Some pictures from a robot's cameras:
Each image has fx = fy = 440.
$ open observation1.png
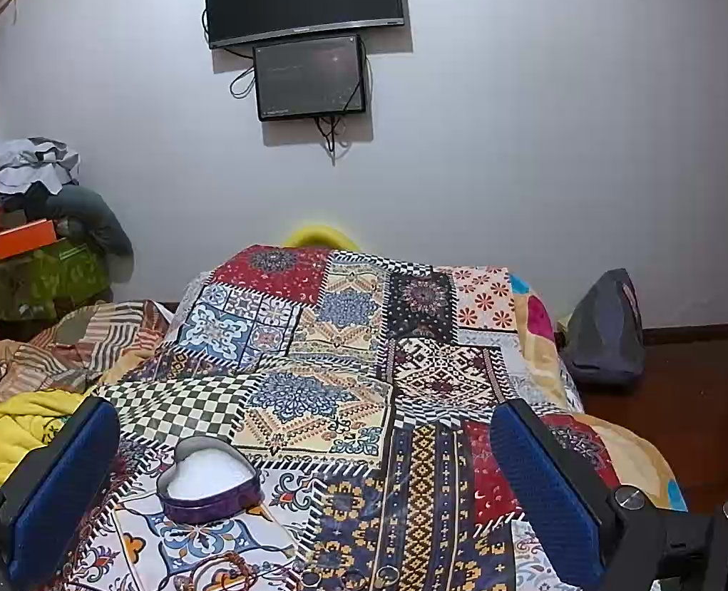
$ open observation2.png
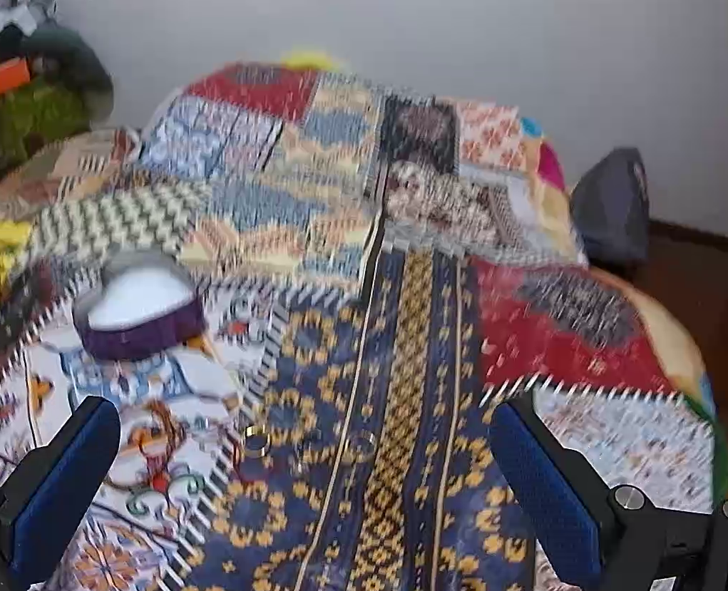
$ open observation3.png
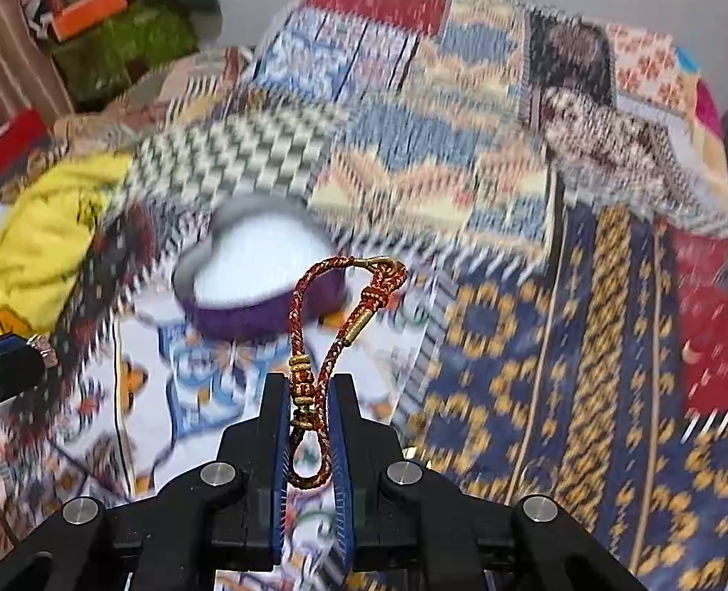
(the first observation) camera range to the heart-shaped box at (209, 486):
0.382 m
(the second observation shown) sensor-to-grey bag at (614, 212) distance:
1.297 m
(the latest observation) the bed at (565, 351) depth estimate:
0.233 m
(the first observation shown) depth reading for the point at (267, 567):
0.321 m
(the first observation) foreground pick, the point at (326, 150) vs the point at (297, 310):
the point at (297, 310)
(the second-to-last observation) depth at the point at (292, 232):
0.389 m
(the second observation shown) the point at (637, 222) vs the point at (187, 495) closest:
the point at (187, 495)
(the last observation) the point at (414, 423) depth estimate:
0.215 m
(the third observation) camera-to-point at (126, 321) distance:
0.260 m
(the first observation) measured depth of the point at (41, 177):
1.366 m
